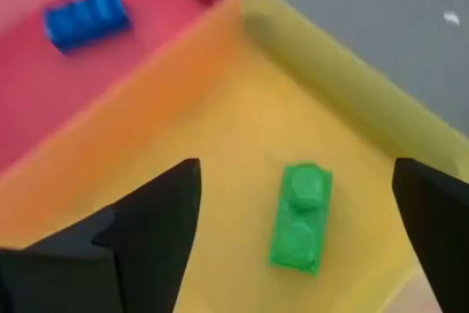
toward the green two-stud block seen at <297, 246>, the camera-relative depth direction for the blue block seen at <92, 18>: closer
From the camera's view, the blue block seen at <92, 18> is located, with respect to the hand, on the left.
In the frame, the green two-stud block seen at <297, 246> relative to the blue block seen at <92, 18> is on the right.
Sliding the green two-stud block seen at <297, 246> over to the blue block seen at <92, 18> would move it in the image in this vertical direction: up.
